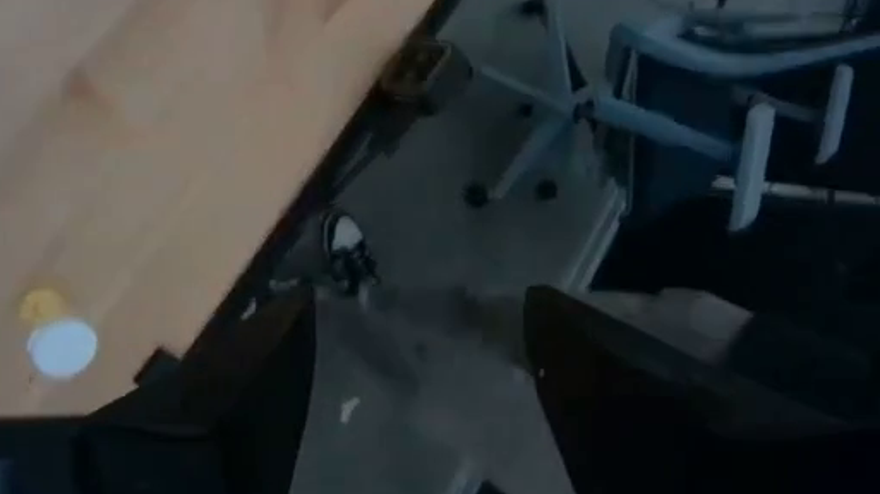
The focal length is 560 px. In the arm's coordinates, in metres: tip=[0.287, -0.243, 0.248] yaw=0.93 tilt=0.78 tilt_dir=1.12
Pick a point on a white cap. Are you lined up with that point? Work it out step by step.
White cap: pixel (60, 345)
Spot straight below the gripper: (59, 180)
Offset right in the image ≈ -0.023 m
Offset up in the image ≈ -0.065 m
Image right, in the arm's axes = (cos(yaw), sin(yaw)) = (cos(0.93), sin(0.93)) = (0.598, 0.802)
Image up, in the arm's axes = (-sin(yaw), cos(yaw)) = (-0.802, 0.598)
Move = offset right × image right + offset up × image up = -0.023 × (0.598, 0.802) + (-0.065) × (-0.802, 0.598) = (0.038, -0.057) m
New position = tip + move = (0.287, -0.243) + (0.038, -0.057) = (0.325, -0.300) m
Length of the move = √(0.038² + (-0.057)²) = 0.069 m
Lined up (within 0.02 m)? 0.069 ≥ 0.02, so no
